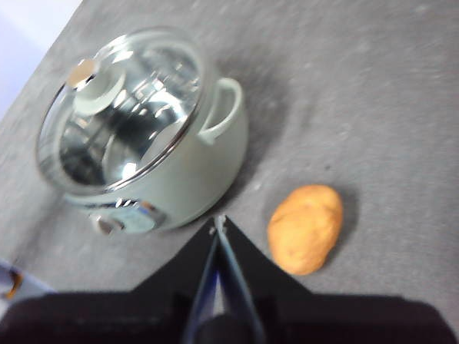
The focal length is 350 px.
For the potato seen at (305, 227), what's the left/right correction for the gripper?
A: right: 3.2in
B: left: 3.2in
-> A
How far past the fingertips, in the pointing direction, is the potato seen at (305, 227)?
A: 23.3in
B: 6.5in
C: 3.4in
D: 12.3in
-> B
